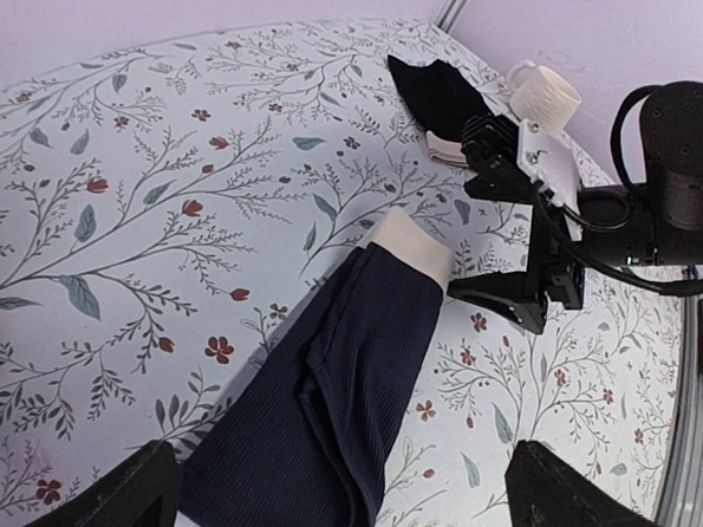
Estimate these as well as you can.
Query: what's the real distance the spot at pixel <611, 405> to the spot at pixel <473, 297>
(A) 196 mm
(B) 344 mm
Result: (A) 196 mm
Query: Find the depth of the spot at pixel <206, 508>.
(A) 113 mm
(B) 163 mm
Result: (B) 163 mm
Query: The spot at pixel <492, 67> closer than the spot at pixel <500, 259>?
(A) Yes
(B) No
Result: (B) No
